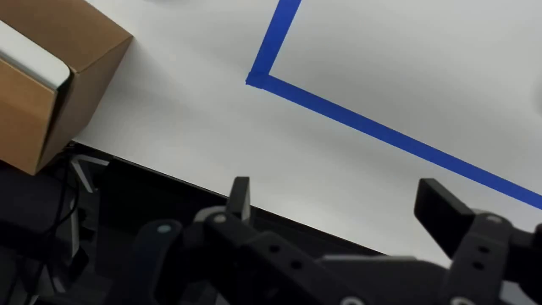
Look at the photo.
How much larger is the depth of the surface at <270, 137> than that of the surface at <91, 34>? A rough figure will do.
129 mm
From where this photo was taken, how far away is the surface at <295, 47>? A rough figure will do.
389 mm
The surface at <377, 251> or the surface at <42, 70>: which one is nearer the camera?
the surface at <42, 70>
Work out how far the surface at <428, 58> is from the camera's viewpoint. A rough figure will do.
380 mm
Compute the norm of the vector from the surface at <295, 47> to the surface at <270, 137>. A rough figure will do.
141 mm
